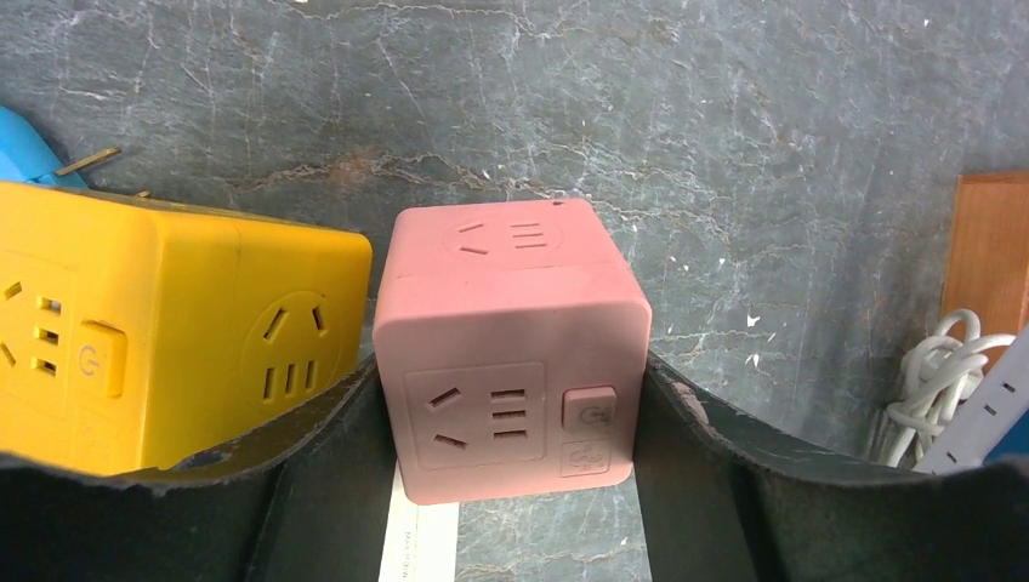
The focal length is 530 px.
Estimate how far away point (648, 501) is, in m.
0.119
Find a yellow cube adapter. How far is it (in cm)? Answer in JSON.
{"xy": [159, 327], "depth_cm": 9.5}
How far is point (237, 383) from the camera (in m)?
0.113
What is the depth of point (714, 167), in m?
0.264
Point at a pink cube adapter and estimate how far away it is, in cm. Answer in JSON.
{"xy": [510, 303], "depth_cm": 10.8}
